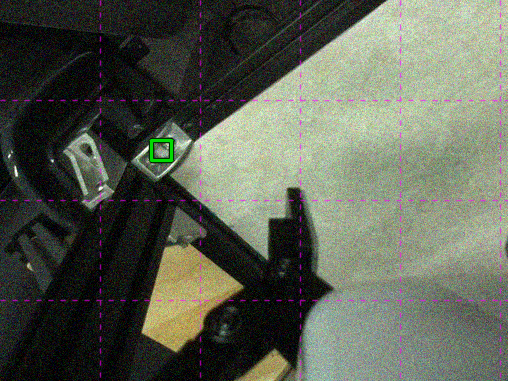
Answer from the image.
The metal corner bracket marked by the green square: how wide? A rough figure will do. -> 0.02 m
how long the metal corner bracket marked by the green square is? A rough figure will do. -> 0.04 m
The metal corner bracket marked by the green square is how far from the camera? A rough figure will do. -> 0.23 m
